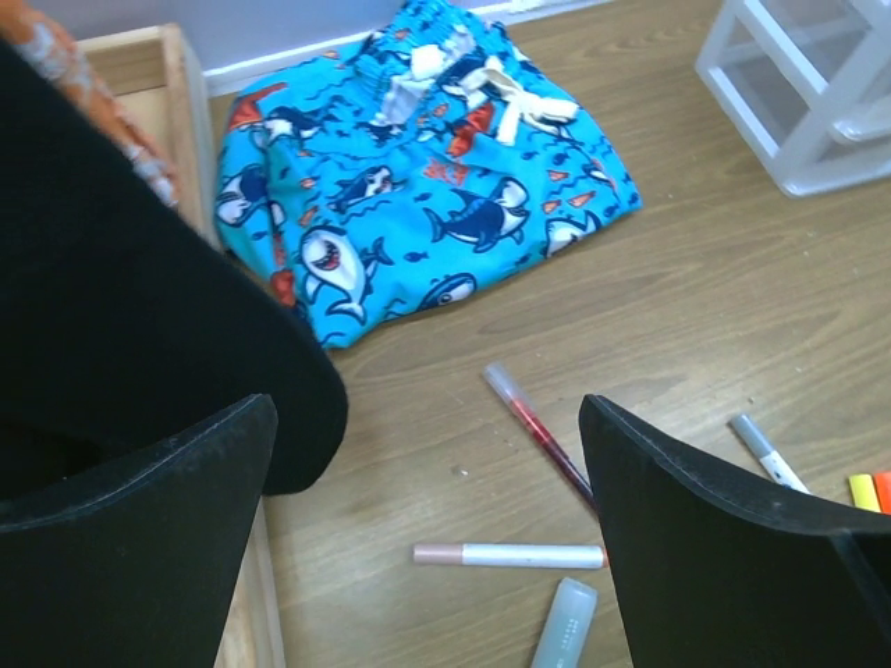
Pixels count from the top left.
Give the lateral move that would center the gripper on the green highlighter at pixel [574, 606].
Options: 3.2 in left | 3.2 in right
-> 3.2 in right
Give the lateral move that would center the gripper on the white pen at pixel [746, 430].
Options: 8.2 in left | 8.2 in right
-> 8.2 in right
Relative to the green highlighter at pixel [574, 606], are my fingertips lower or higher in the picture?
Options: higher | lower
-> higher
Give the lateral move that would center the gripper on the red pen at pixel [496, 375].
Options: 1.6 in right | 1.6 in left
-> 1.6 in right
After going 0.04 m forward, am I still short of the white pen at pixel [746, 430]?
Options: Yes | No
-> Yes
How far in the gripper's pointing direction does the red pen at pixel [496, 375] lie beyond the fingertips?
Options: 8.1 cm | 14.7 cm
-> 14.7 cm
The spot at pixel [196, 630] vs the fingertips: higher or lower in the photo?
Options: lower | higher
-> lower
